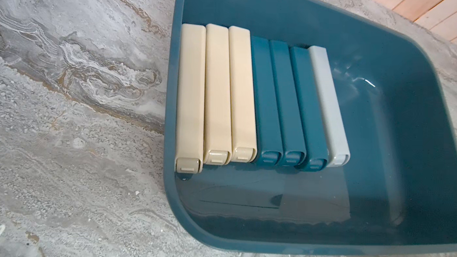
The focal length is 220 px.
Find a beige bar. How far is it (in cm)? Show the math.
Position in the image: (189, 120)
Opposite edges: (188, 172), (192, 24)
Size in the image = sqrt((192 - 188)^2 + (172 - 24)^2) = 148 px
Actual size: about 13.8 cm
Distance = focal length * actual size / size in the image = 220 * 13.8 / 148 = 20.5 cm
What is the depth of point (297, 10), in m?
0.236
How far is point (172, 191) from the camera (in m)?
0.147
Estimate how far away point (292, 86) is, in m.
0.250
